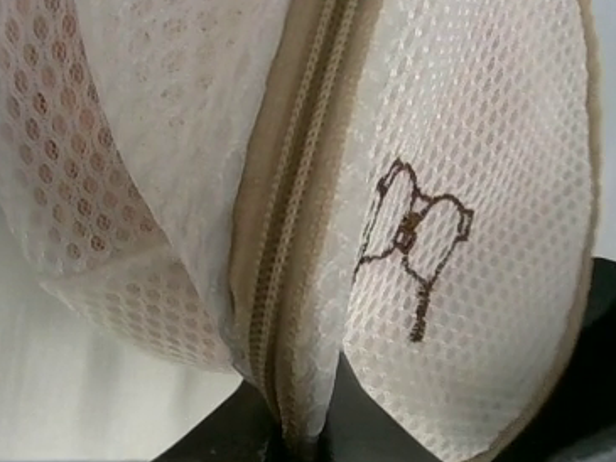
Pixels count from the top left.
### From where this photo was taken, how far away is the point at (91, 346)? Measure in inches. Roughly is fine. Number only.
7

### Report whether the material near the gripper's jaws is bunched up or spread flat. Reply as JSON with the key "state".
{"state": "bunched up"}

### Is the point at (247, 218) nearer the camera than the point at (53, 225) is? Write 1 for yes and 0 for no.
1

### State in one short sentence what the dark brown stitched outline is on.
The dark brown stitched outline is on the white mesh fabric.

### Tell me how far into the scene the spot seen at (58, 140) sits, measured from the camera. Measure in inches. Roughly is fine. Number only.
5

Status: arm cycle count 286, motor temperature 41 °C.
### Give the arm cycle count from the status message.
286 cycles

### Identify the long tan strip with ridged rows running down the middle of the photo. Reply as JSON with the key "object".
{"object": "zip"}

